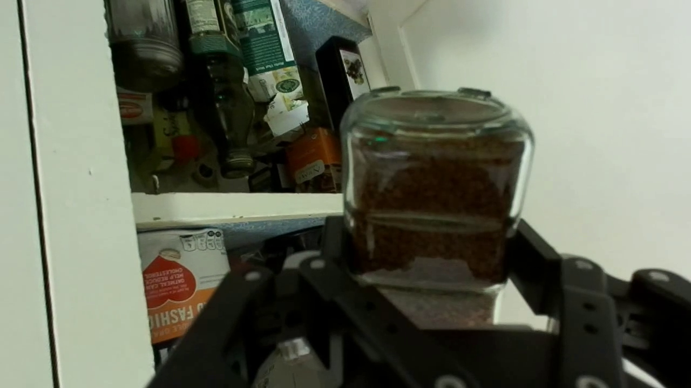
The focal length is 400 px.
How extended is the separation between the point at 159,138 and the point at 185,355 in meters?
0.476

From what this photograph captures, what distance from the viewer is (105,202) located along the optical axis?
23.4 cm

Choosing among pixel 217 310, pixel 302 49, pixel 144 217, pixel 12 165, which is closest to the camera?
pixel 217 310

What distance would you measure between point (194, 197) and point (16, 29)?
0.141m

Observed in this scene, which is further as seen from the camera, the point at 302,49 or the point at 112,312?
the point at 302,49

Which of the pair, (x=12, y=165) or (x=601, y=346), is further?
(x=12, y=165)

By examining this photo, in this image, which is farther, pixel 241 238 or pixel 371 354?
pixel 241 238

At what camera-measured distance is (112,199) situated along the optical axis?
0.237 metres

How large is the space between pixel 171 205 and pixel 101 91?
0.086m

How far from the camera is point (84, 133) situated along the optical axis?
237 millimetres

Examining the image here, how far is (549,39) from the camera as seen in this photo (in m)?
0.490

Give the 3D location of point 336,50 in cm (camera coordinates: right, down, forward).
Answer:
(-1.8, -23.7, 64.2)

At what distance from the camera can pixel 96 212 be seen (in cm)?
22.9

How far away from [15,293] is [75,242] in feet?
0.117

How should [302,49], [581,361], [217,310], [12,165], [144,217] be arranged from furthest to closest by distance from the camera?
[302,49] → [144,217] → [12,165] → [217,310] → [581,361]

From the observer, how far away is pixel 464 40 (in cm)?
56.7

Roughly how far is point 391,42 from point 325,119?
166 millimetres

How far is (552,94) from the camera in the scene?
49.7 centimetres

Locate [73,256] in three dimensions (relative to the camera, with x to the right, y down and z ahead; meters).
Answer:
(-0.148, 0.033, 0.214)

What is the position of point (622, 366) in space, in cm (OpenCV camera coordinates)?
(5.1, 3.2, 7.4)

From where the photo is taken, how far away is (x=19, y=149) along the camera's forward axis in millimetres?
209

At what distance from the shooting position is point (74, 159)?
228mm

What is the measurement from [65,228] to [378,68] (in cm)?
56.6
